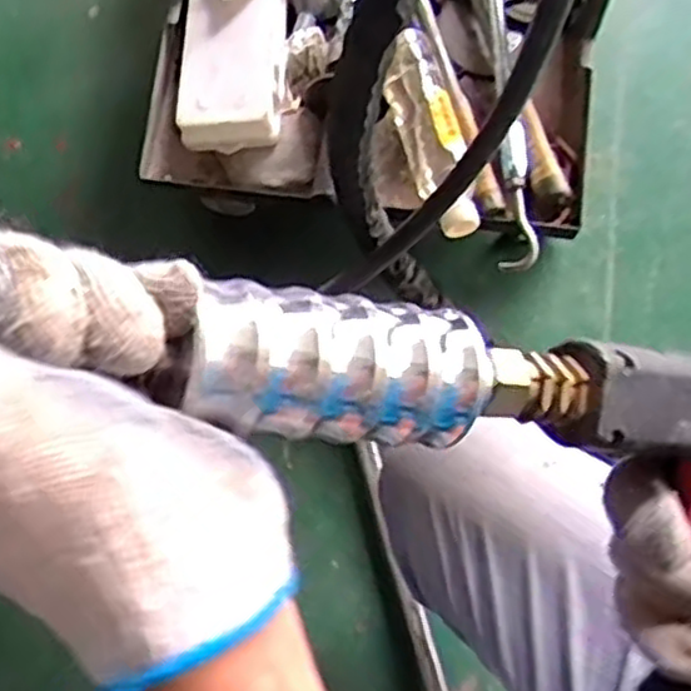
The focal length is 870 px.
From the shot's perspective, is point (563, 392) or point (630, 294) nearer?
point (563, 392)

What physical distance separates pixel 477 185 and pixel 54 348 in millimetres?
643

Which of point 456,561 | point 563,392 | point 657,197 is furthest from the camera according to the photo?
point 657,197

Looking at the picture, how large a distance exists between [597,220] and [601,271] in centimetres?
5.3

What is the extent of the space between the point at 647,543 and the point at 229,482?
0.168 metres

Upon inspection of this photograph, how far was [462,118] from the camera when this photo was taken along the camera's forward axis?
0.814 meters

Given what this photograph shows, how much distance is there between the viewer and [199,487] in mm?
215

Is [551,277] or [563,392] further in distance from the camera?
[551,277]

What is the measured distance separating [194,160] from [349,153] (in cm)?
26.8

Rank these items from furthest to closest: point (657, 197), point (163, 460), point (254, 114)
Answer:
1. point (657, 197)
2. point (254, 114)
3. point (163, 460)

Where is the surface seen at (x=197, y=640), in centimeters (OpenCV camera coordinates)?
(-3.5, 6.9, 20.2)

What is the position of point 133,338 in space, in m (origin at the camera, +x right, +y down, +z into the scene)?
(-0.055, -0.002, 0.224)

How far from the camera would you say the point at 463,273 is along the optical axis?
0.910m

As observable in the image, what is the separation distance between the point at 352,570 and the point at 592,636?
1.055ft

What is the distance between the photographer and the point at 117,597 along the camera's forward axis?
0.196m

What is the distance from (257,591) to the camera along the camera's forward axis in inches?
8.66

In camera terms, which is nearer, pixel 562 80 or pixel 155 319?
pixel 155 319

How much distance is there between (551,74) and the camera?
2.727 ft

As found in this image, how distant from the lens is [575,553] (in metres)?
0.558

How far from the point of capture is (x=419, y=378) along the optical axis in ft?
0.903

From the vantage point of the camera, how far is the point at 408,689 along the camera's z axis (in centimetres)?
80.3

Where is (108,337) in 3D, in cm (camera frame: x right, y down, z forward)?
(-6.1, -0.2, 22.1)

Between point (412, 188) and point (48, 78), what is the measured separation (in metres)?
0.451
